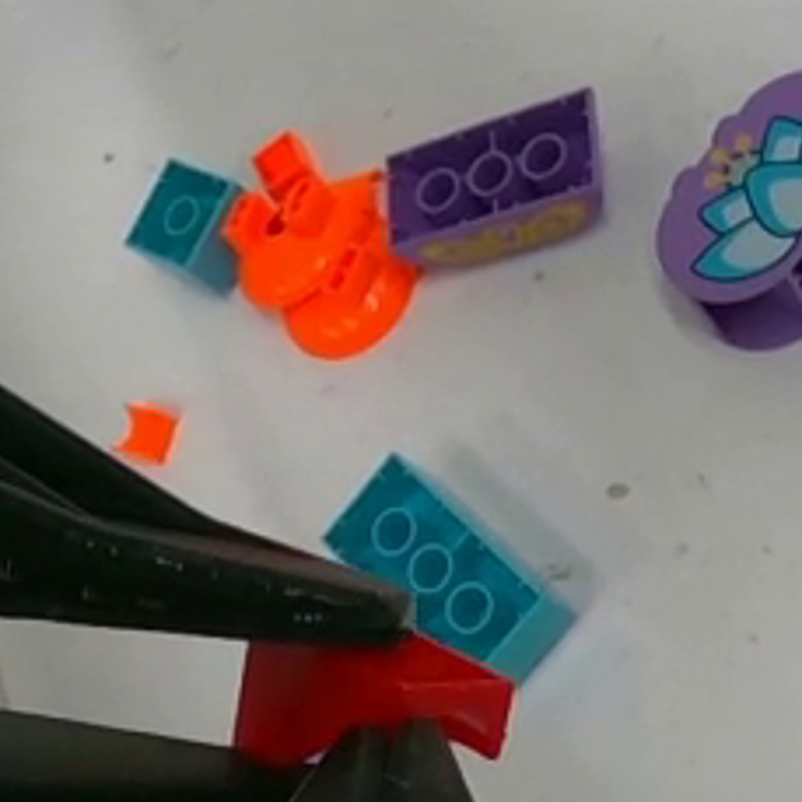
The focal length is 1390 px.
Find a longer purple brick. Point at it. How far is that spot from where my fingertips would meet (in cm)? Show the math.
Where the fingertips would meet: pixel (396, 753), depth ≈ 14.9 cm
Longer purple brick: pixel (502, 187), depth ≈ 37.5 cm
Forward = object depth − fingertip depth = 37.5 − 14.9 = 22.6 cm
Right of the fingertips ≈ 2.1 cm
Down from the fingertips ≈ -12.4 cm
Straight-line distance = √(forward² + right² + down²) = √(22.6² + 2.1² + (-12.4)²) = 25.9 cm
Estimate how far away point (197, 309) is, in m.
0.45
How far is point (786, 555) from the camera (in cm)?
33.3
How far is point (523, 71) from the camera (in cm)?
40.7
